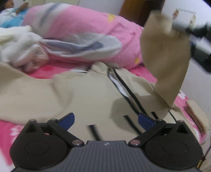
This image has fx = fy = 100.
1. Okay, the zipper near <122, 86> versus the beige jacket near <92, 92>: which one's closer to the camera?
The beige jacket
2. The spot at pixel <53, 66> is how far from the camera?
0.377 metres
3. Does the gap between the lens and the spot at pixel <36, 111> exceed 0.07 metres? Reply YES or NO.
YES
